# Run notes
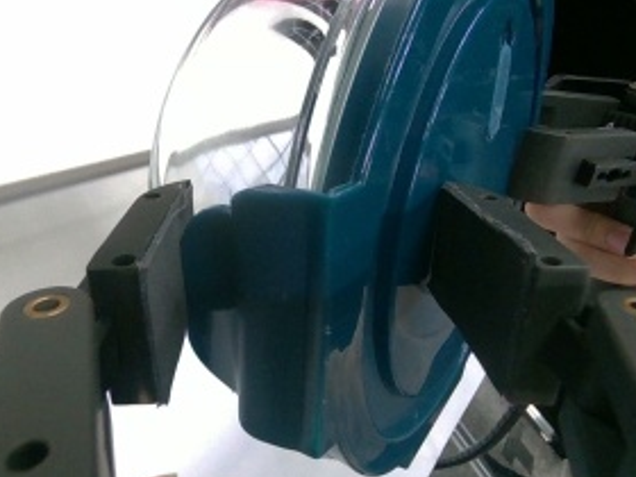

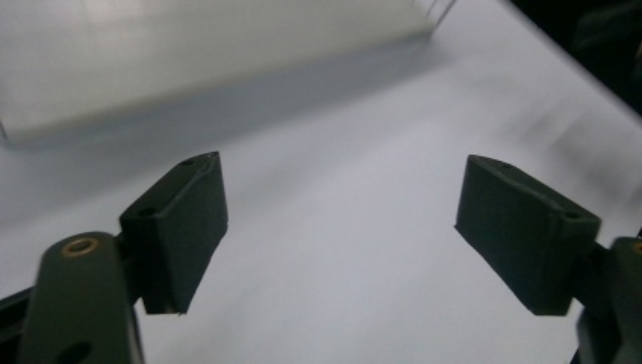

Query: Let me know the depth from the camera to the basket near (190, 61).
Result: ~22.8 centimeters.
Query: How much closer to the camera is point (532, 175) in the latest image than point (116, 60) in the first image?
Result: 18.4 centimeters.
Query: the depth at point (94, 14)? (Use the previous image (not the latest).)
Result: ~50.8 centimeters.
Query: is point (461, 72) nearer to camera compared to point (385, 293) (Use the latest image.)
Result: No.
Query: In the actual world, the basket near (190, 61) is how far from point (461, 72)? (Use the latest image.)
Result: ~28.6 centimeters.
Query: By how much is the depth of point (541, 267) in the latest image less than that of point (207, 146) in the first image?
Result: 5.4 centimeters.
